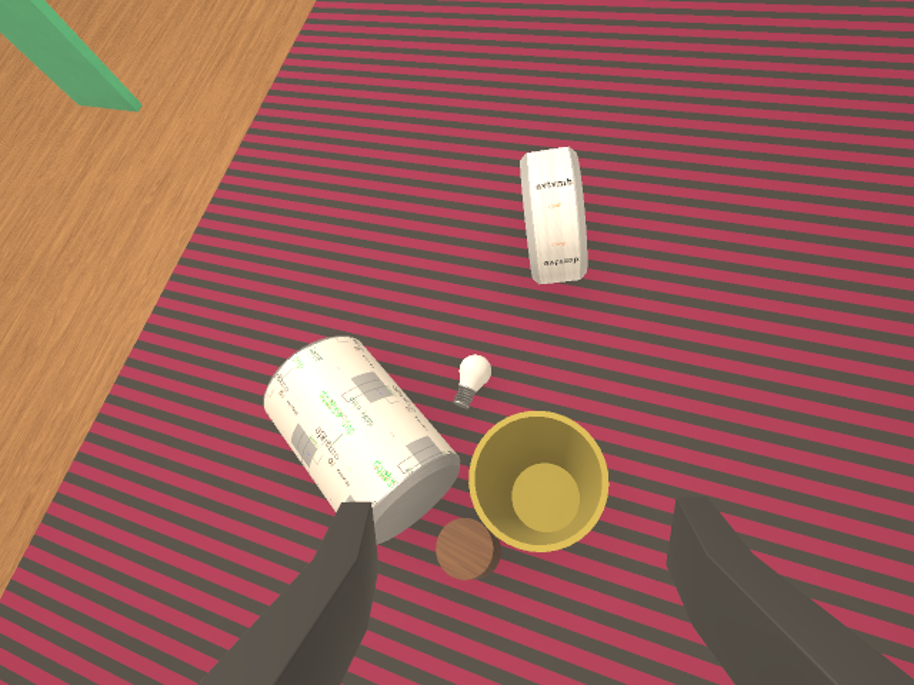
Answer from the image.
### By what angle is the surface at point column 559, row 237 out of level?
51°

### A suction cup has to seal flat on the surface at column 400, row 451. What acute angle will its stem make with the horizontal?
64°

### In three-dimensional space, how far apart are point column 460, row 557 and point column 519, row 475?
6.5 cm

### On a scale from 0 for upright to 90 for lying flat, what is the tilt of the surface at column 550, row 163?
75°

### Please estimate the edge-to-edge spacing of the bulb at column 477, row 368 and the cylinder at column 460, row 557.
7.0 cm

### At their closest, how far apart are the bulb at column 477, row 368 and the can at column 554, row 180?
6.1 cm

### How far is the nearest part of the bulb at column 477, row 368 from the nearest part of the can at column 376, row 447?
2.4 cm

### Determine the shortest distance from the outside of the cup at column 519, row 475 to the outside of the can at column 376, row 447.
2.1 cm

